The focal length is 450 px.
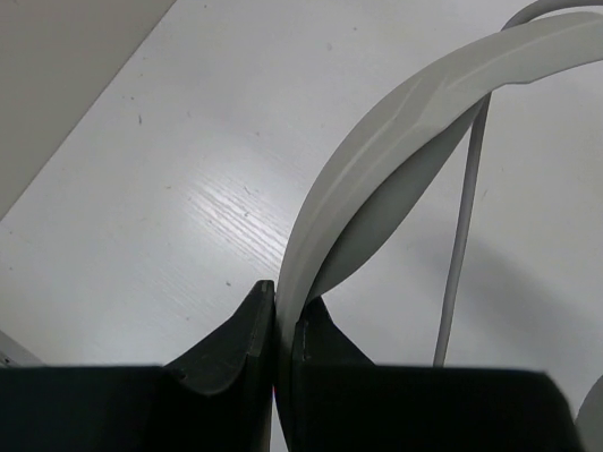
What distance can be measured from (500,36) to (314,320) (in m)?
0.07

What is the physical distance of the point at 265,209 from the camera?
1.420ft

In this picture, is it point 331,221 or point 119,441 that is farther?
point 331,221

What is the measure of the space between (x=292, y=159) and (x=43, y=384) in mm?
414

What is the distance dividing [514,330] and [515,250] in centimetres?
7.7

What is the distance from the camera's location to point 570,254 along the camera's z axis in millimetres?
433

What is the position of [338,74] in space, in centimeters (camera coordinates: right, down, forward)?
(3.7, -15.2, 45.1)

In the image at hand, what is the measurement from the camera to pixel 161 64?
44.8 cm

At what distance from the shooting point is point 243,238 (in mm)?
429

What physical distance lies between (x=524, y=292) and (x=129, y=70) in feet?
1.46

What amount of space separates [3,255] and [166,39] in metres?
0.26

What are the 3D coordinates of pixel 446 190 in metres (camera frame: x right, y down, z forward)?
(0.142, -0.034, 0.438)

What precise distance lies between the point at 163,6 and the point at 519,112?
372 millimetres

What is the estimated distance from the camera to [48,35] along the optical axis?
34.5 cm

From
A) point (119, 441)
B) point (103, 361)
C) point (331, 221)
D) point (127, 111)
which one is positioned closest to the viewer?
point (119, 441)

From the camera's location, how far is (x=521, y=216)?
0.44m

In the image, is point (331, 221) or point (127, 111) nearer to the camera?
point (331, 221)

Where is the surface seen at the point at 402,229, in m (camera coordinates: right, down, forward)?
(0.099, 0.004, 0.433)

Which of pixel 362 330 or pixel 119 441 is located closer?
pixel 119 441

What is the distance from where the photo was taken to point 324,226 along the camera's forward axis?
10.1 cm

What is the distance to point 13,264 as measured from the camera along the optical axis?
1.379 ft

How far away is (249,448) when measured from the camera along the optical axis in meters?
0.07

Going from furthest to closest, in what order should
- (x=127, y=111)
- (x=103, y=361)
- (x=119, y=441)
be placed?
(x=127, y=111) → (x=103, y=361) → (x=119, y=441)
